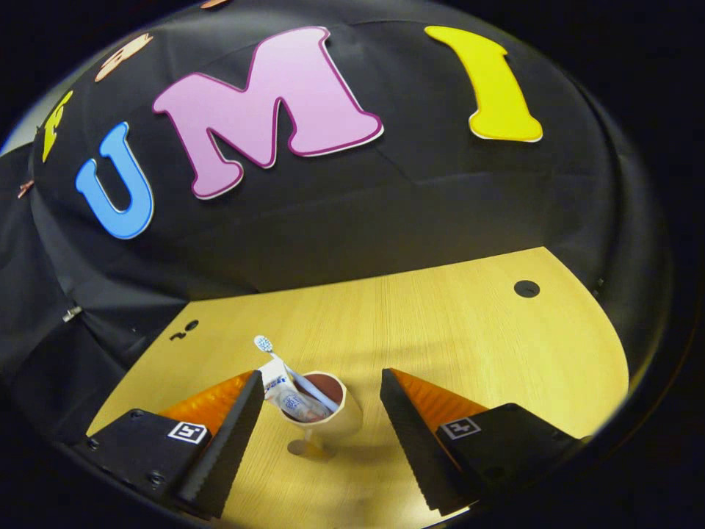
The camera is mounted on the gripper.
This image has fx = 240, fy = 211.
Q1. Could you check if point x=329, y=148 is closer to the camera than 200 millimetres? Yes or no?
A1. no

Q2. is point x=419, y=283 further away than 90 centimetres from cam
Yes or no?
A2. no

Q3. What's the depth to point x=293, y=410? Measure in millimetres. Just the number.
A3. 174

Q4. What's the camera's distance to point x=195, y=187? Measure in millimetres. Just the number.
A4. 350

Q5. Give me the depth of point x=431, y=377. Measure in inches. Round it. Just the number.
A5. 11

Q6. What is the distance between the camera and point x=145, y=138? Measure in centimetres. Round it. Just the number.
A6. 26

